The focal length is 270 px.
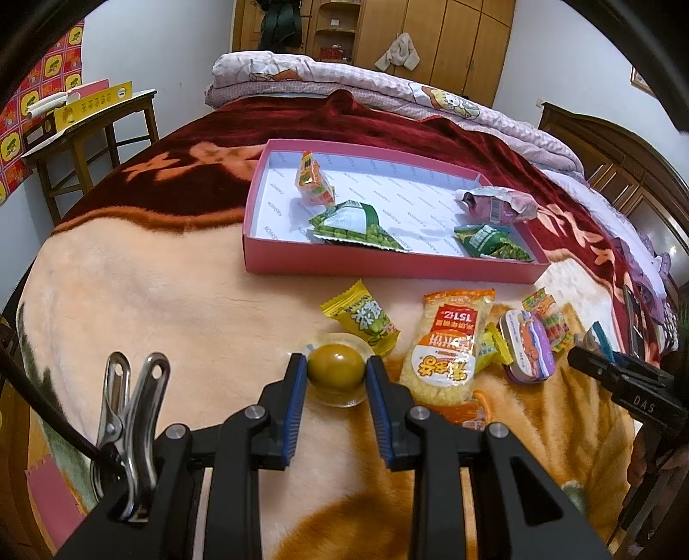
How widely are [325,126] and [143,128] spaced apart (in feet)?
5.075

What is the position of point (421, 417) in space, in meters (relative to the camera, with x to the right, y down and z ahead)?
(0.028, 0.039, 0.075)

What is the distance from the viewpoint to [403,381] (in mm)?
126

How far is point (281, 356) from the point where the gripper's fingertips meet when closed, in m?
0.032

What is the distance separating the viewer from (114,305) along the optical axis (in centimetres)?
14.8

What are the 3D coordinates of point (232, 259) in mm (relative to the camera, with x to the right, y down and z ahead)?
(-74, -26, 183)

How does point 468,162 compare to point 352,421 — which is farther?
point 468,162

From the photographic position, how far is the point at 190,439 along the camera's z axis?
0.065 meters

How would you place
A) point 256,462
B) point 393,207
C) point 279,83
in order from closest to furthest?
point 256,462
point 393,207
point 279,83

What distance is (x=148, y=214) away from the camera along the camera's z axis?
0.207 metres

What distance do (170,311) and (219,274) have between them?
0.043 meters

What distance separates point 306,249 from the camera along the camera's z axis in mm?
157

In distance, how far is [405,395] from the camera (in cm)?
8.9

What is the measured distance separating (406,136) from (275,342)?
22.28 inches

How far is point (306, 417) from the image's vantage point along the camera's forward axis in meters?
0.125

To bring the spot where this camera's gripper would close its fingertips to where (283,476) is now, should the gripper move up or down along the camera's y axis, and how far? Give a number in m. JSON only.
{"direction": "down", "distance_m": 0.053}

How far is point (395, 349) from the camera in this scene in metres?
0.156

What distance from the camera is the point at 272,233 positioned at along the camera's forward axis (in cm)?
19.9

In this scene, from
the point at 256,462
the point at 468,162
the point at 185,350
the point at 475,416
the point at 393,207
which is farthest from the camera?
the point at 468,162

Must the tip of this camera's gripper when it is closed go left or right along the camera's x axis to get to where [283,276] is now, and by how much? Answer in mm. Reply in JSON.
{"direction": "left", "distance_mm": 34}

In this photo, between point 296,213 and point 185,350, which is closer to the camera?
point 185,350

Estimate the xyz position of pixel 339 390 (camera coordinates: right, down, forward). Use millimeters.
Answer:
(3, 44, 116)

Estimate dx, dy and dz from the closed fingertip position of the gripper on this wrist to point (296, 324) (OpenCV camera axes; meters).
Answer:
(-0.022, -0.017, 0.027)

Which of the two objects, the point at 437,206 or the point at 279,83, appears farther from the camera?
the point at 279,83

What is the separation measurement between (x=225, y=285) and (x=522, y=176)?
72.0 cm

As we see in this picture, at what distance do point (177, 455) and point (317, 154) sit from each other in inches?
11.70

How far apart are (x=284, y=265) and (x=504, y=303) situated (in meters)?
0.187
